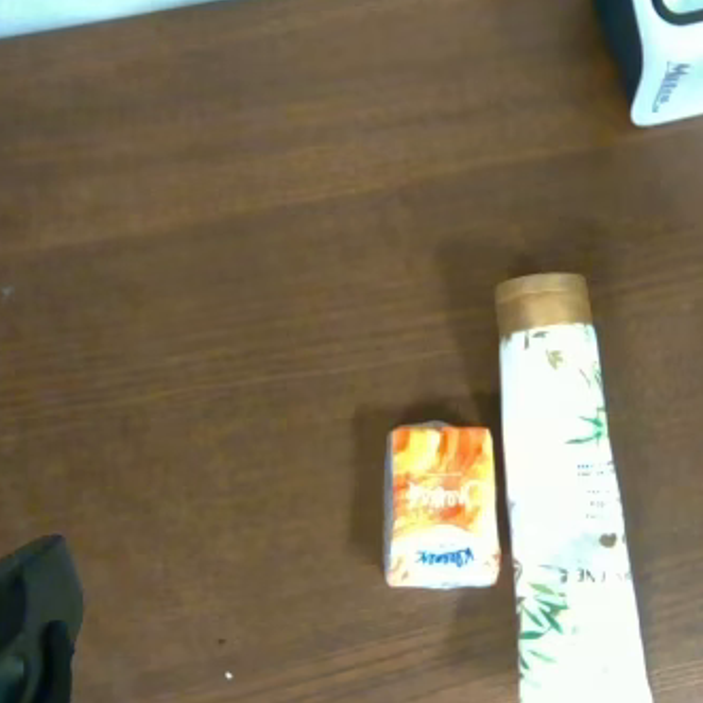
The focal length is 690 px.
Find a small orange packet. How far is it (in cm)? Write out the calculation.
Pixel: (444, 555)
Endpoints: (442, 425), (442, 587)
Size in the image = 587 - 425 = 162 px
True size: about 7.7 cm
Distance from the camera = focal length * true size / size in the image = 690 * 7.7 / 162 = 32.8 cm
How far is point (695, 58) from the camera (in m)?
0.37
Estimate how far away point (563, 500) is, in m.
0.32
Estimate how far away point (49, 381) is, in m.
0.38
